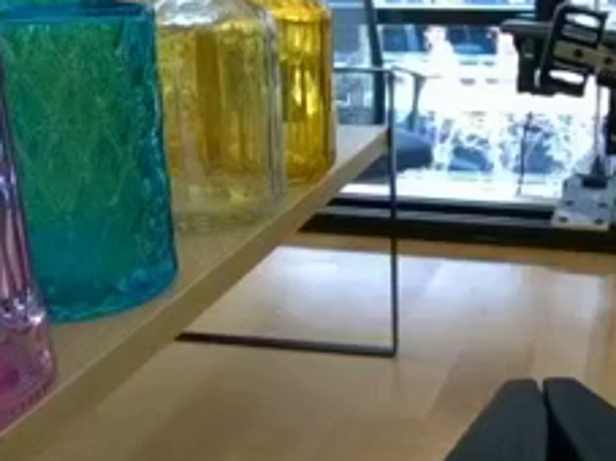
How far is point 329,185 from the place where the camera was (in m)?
0.421

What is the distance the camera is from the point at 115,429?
0.495m

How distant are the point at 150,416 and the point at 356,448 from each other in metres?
0.124

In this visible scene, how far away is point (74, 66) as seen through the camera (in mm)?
267

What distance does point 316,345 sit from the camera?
0.580 m

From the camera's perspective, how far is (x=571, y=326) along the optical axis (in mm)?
584

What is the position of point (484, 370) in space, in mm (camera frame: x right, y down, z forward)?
(109, 86, 530)

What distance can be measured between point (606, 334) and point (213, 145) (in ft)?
1.110

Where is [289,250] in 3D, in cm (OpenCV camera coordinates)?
(-1.3, 1.8, 76.5)

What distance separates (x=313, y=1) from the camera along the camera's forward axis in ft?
1.476

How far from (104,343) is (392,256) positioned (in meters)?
0.441

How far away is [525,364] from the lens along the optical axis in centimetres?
53.4

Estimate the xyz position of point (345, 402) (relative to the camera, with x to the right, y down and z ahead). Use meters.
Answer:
(0.023, 0.099, 0.506)

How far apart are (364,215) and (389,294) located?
15.7 centimetres

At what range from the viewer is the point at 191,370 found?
55.8 centimetres

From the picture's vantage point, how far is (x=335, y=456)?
0.452 meters

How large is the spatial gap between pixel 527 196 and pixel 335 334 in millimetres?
298

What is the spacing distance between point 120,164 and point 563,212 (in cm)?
55.2
